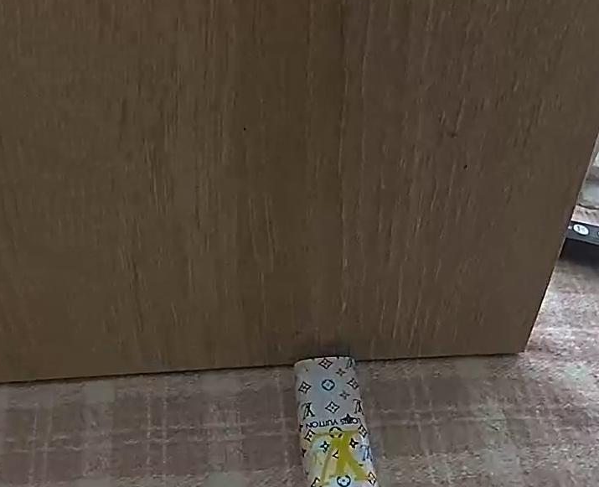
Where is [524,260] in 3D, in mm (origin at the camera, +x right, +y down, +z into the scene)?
(77, 4, 167)

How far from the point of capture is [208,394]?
178 millimetres

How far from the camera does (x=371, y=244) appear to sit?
16.1cm

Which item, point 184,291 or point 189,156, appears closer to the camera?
point 189,156

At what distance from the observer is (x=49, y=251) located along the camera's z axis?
15.2 cm

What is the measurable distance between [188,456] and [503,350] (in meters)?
0.126

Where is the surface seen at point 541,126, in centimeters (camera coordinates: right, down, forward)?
(7.0, -3.9, 14.1)

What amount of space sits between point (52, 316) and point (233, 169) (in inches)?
3.24

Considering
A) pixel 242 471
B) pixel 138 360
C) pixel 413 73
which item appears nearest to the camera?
pixel 413 73

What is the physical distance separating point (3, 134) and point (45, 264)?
1.78 inches

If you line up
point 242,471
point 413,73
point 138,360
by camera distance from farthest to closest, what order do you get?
point 138,360 > point 242,471 > point 413,73

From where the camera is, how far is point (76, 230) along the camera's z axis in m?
0.150

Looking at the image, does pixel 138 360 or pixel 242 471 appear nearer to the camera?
pixel 242 471

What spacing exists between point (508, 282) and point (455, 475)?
0.071 metres

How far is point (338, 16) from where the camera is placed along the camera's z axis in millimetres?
125

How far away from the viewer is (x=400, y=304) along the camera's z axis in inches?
6.84

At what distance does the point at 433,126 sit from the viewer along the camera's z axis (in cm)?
14.1

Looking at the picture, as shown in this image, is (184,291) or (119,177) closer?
(119,177)

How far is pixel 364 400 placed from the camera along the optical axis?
0.177 meters

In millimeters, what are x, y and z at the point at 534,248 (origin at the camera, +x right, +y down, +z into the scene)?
(80, -1, 164)

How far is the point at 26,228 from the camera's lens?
0.483 feet

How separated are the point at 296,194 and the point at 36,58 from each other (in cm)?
8.7
